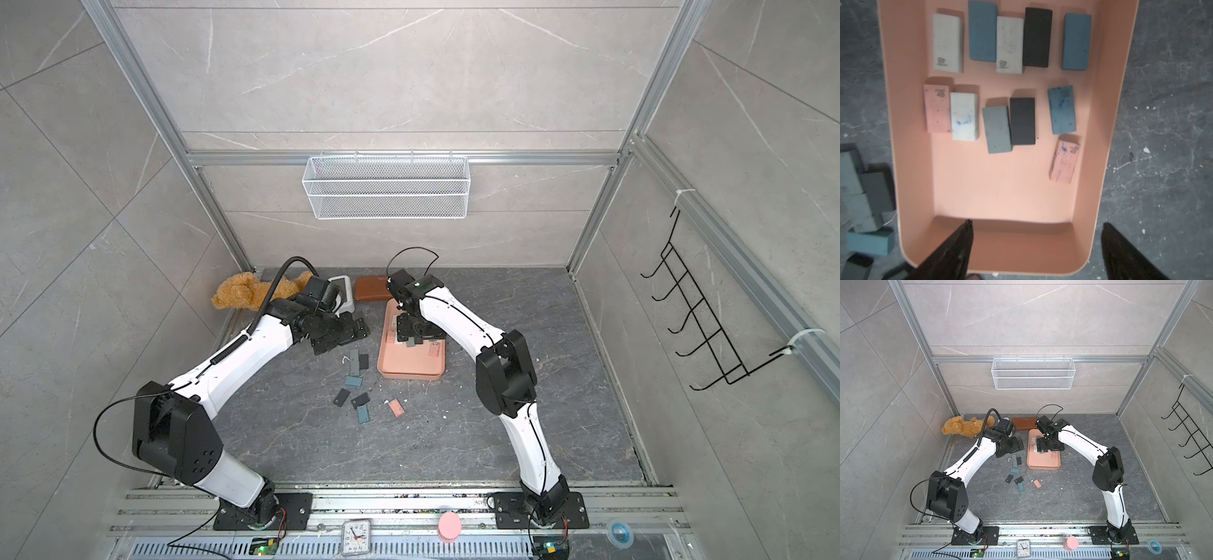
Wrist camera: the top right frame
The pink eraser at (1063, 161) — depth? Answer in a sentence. It's roughly 17.1 cm from the lens.
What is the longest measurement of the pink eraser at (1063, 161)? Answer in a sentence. I make the pink eraser at (1063, 161) about 4.5 cm.
